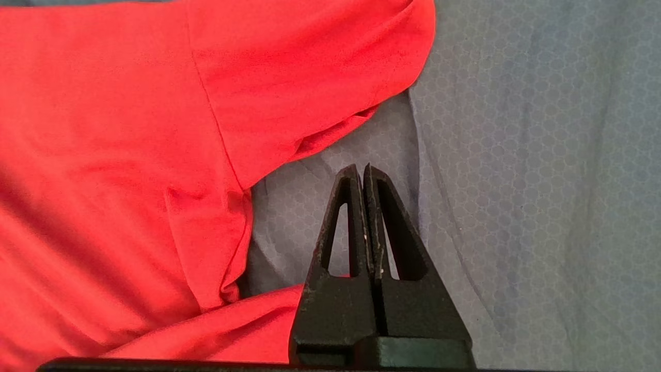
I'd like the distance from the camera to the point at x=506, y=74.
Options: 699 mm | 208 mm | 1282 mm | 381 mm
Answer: 208 mm
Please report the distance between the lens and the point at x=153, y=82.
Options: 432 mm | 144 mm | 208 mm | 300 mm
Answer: 208 mm
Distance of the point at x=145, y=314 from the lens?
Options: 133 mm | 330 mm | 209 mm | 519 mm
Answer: 209 mm
